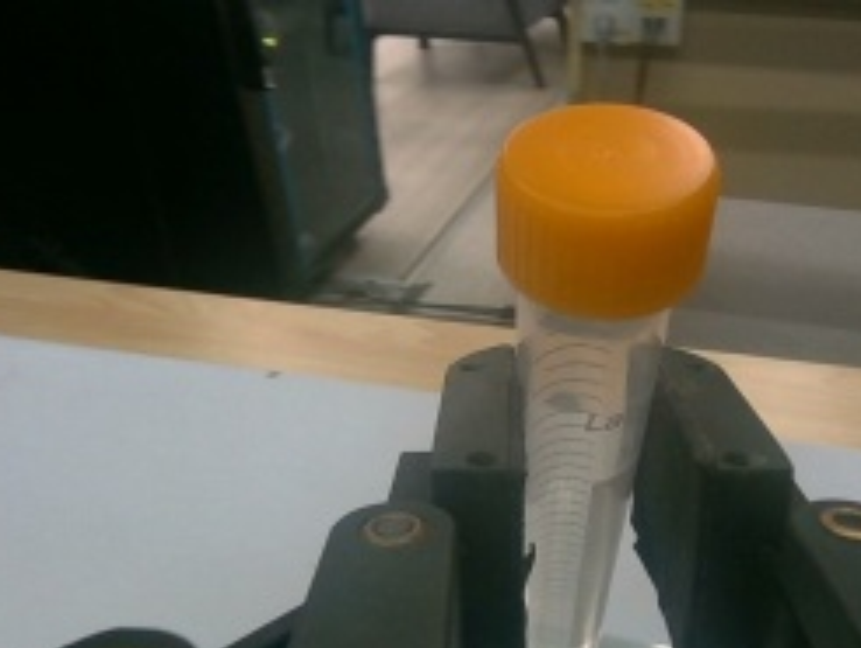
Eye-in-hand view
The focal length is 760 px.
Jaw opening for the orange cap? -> Around 0.017 m.
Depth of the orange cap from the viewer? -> Around 0.060 m.
